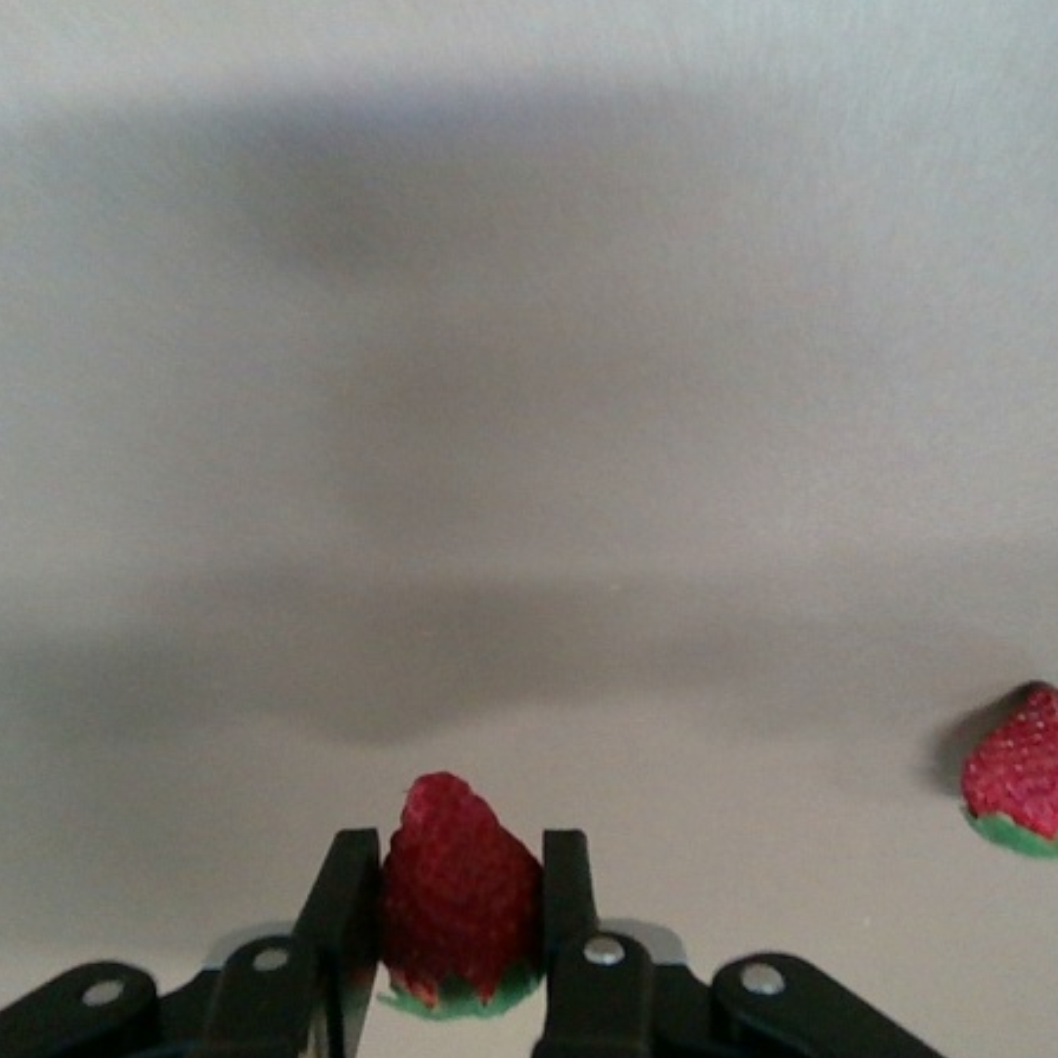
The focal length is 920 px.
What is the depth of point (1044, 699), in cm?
20.6
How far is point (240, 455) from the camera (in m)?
0.20
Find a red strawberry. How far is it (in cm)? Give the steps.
Position in the image: (460, 905)
Edge pixels: (461, 779), (461, 978)
Apparent span = 978 - 779 = 199 px
Physical span ≈ 3.2 cm
Distance = focal length · physical span / apparent span = 920 · 3.2 / 199 = 14.8 cm
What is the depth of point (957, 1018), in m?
0.26
